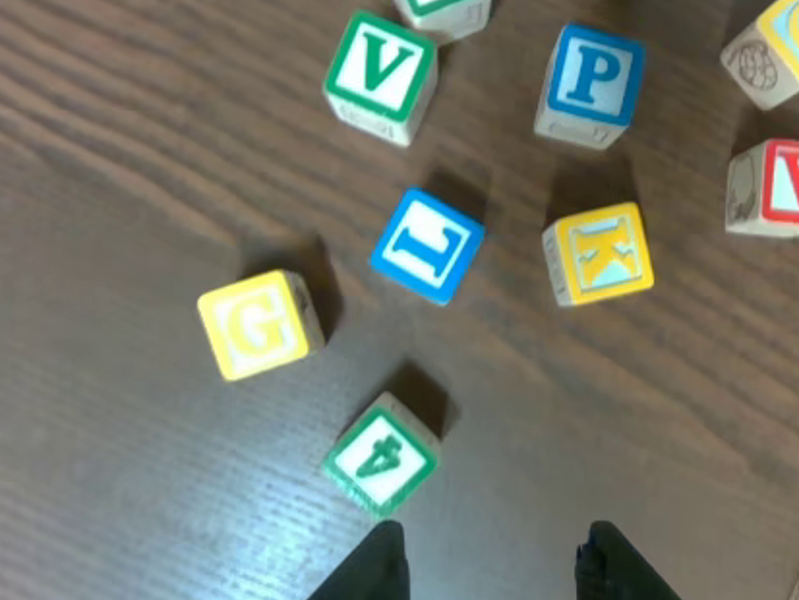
From the image, the width of the blue cube near (430, 240) is estimated at 3.0 cm.
Width-wise, the green-topped cube near (382, 459) comes in at 3.4 cm.
The distance between the lens and the blue cube near (430, 240) is 21.3 cm.
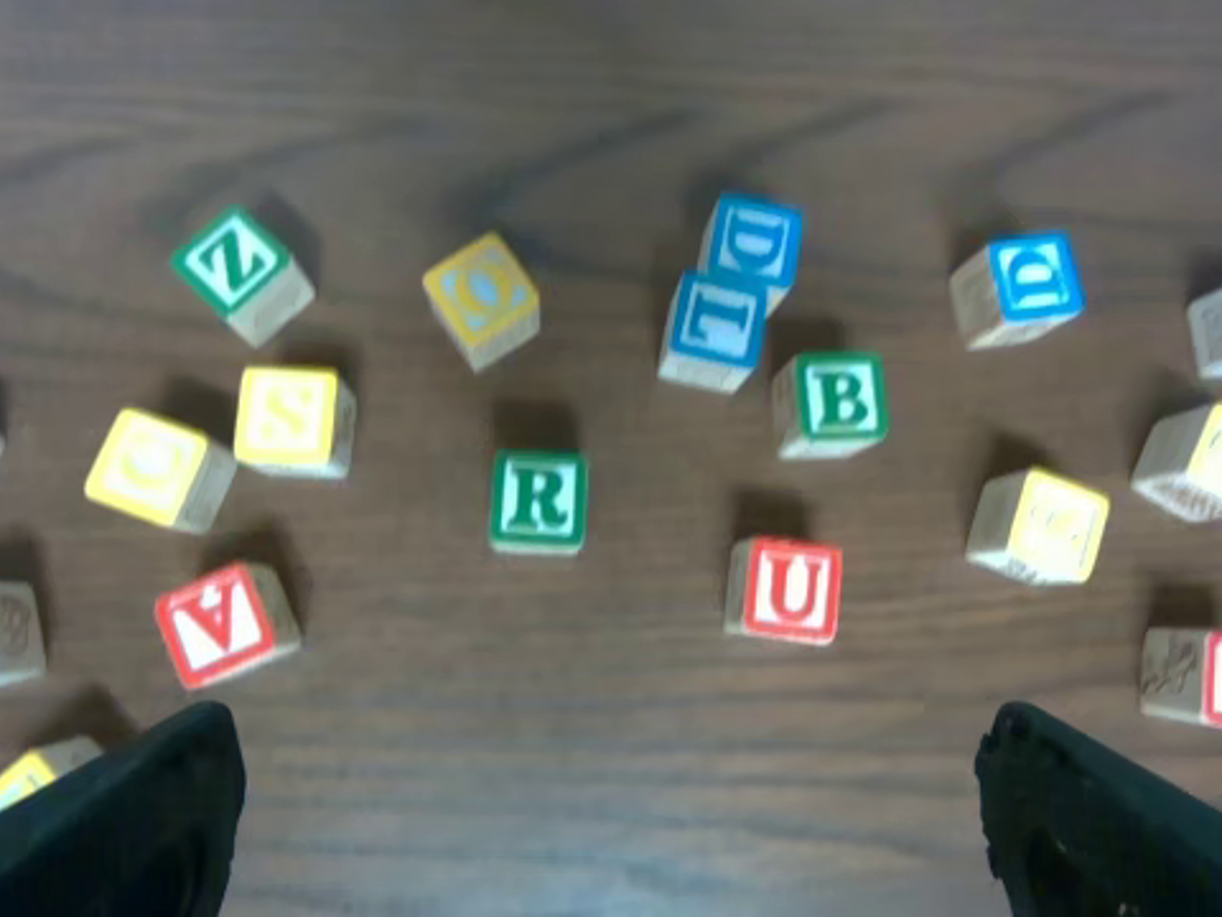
From the image, the width of the yellow-topped cube near (477, 284) is estimated at 3.1 cm.
The distance between the lens and the yellow-topped cube near (477, 284) is 27.4 cm.
